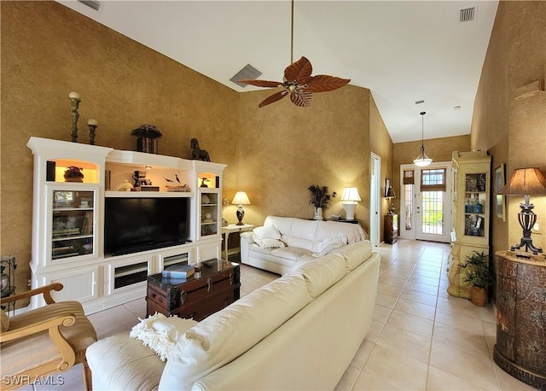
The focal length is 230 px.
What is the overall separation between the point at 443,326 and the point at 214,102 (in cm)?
543

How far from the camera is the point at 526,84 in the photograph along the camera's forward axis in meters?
2.26

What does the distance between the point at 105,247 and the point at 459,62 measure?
235 inches

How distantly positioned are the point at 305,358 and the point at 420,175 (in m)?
7.47

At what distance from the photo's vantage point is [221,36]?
371 cm

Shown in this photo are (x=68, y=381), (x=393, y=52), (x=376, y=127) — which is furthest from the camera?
(x=376, y=127)

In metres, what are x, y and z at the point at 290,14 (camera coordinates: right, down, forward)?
(0.24, -2.48, 3.19)

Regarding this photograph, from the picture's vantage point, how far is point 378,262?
228 centimetres

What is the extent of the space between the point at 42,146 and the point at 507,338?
4.79 m

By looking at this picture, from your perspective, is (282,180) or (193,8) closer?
(193,8)

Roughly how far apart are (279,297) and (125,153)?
10.2 feet

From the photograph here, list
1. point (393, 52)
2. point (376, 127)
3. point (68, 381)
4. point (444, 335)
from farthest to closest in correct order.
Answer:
point (376, 127) > point (393, 52) > point (444, 335) > point (68, 381)

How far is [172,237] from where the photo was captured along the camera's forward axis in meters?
3.86

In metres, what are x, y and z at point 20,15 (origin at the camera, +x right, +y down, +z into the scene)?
(-3.03, -2.15, 2.80)

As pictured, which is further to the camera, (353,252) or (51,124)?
(51,124)

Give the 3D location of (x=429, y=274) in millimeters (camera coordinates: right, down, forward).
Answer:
(2776, 1400, 4137)

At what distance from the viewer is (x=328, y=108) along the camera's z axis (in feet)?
16.9

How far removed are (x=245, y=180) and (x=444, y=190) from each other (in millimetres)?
5780

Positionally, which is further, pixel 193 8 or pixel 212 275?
pixel 193 8

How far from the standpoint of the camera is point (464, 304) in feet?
10.0

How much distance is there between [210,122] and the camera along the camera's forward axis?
513 centimetres

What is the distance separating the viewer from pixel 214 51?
4.12 metres

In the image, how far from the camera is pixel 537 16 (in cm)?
220
